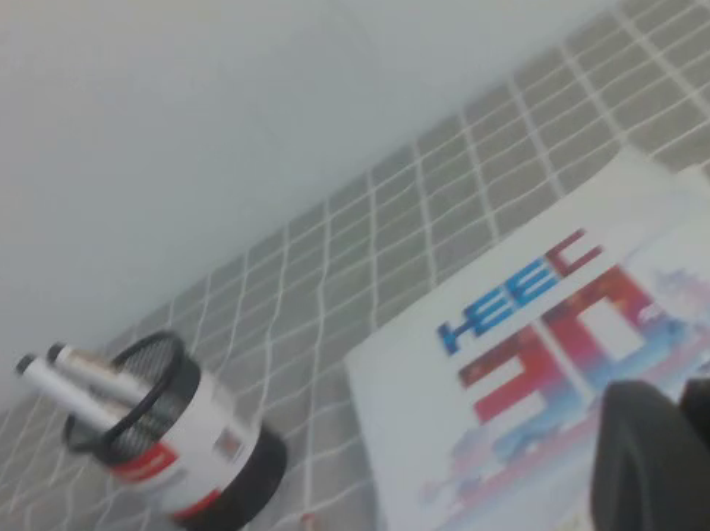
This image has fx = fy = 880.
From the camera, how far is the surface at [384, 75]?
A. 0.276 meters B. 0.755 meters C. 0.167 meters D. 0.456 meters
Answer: B
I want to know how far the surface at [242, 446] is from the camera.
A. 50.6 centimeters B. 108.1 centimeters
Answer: A
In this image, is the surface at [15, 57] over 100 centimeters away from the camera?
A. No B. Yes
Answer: A
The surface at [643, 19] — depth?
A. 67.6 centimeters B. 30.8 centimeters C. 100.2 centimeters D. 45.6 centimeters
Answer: A
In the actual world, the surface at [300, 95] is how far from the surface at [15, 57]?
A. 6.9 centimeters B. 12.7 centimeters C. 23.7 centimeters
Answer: C
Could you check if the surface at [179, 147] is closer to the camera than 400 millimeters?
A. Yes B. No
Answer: B
